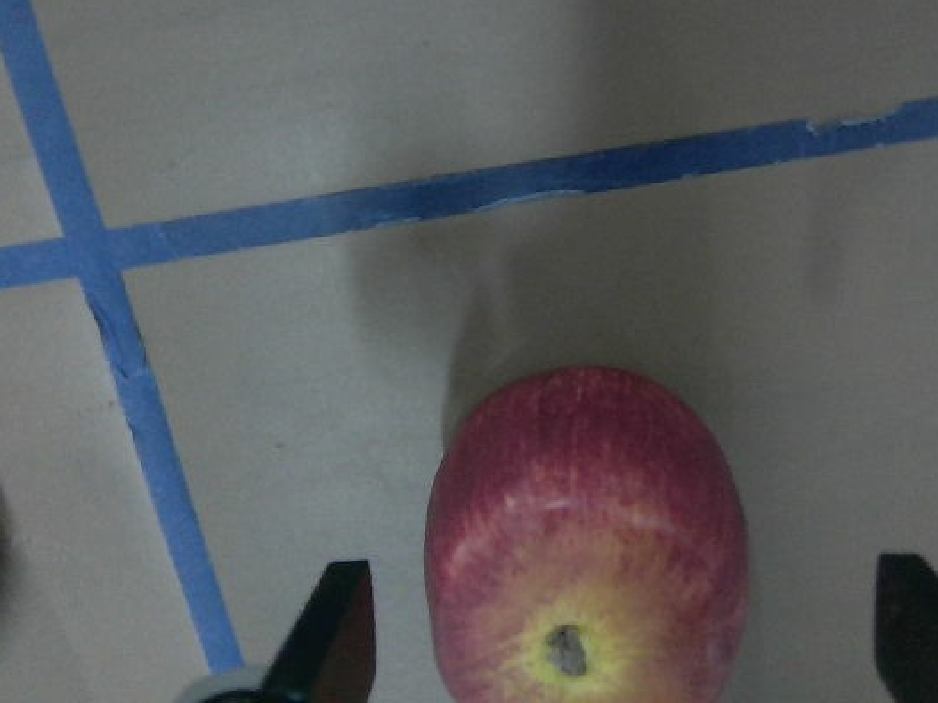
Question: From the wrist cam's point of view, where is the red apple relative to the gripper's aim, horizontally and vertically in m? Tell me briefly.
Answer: I'd say 0.006 metres to the left and 0.007 metres up.

